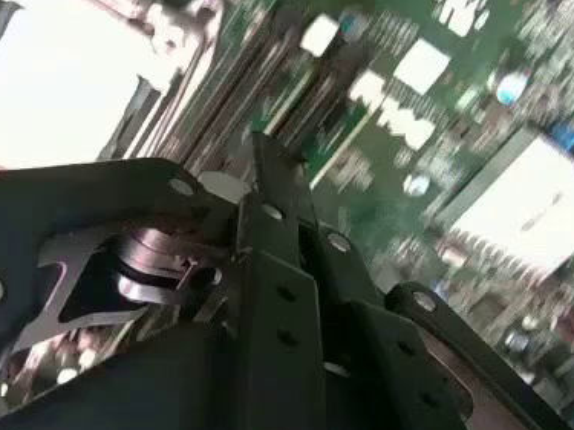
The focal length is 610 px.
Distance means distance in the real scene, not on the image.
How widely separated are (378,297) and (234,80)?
0.334 feet

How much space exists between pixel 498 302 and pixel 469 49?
0.106 metres

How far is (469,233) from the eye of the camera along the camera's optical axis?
0.768 ft

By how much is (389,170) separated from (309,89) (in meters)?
0.043

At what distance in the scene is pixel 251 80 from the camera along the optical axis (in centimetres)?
19.7

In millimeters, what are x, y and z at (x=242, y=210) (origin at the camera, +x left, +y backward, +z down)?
(10, -130, -1)

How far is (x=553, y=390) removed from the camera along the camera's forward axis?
0.828 feet

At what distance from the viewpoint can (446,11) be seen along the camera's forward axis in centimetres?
19.2

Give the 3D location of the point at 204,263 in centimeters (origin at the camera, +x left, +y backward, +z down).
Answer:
(1.6, -11.9, 1.0)

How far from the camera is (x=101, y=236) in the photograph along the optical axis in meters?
0.101

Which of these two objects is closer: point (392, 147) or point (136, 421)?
point (136, 421)

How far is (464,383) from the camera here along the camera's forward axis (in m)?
0.113

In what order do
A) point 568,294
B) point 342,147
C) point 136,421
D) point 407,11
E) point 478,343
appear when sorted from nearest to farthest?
point 136,421
point 478,343
point 407,11
point 342,147
point 568,294

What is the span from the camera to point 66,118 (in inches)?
7.65

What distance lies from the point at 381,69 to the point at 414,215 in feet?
0.189

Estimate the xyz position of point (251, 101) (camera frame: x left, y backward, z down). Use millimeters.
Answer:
(12, -200, -38)

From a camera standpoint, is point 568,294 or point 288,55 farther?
point 568,294

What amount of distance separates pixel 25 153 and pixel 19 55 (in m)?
0.036

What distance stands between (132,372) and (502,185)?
0.177 meters

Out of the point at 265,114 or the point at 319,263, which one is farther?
the point at 265,114

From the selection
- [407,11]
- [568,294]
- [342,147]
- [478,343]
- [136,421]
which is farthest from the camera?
[568,294]

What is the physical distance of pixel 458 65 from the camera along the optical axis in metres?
0.201

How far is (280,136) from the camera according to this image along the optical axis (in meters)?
0.209
